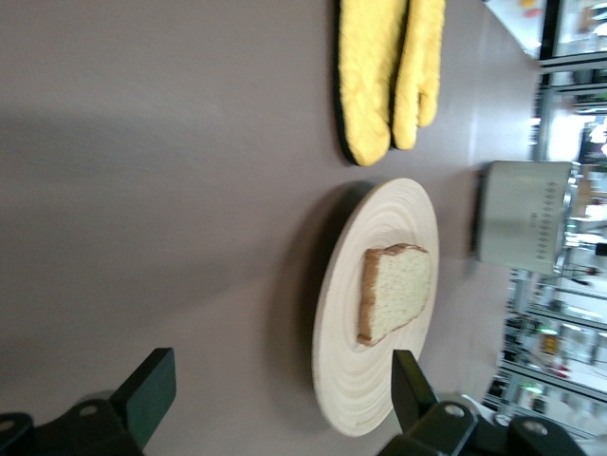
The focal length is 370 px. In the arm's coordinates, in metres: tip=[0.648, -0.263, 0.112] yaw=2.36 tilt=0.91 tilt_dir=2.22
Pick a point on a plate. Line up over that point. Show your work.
Plate: pixel (351, 370)
Where the gripper would land: (148, 309)
Error right in the picture: about 0.219 m
Error up in the picture: about -0.146 m
Picture right, in the arm's axes = (cos(yaw), sin(yaw)) = (cos(2.36), sin(2.36)) = (-0.710, 0.704)
Picture up, in the arm's axes = (-sin(yaw), cos(yaw)) = (-0.704, -0.710)
Move = error right * picture right + error up * picture up = 0.219 * (-0.710, 0.704) + (-0.146) * (-0.704, -0.710) = (-0.053, 0.258) m
New position = tip + move = (0.648, -0.263) + (-0.053, 0.258) = (0.595, -0.005) m
Length of the move = sqrt((-0.053)^2 + 0.258^2) = 0.263 m
Lined up before the move (within 0.02 m)? 0.263 >= 0.02, so no
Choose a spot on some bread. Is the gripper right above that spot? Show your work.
Bread: pixel (396, 277)
Where the gripper would land: (148, 309)
Error right in the picture: about 0.295 m
Error up in the picture: about -0.051 m, ignoring height (the point only appears above the landing spot because of the viewpoint)
Picture right, in the arm's axes = (cos(yaw), sin(yaw)) = (cos(2.36), sin(2.36)) = (-0.710, 0.704)
Picture up, in the arm's axes = (-sin(yaw), cos(yaw)) = (-0.704, -0.710)
Move = error right * picture right + error up * picture up = 0.295 * (-0.710, 0.704) + (-0.051) * (-0.704, -0.710) = (-0.174, 0.244) m
New position = tip + move = (0.648, -0.263) + (-0.174, 0.244) = (0.474, -0.019) m
Length of the move = sqrt((-0.174)^2 + 0.244^2) = 0.300 m
Lined up (within 0.02 m)? 0.300 >= 0.02, so no
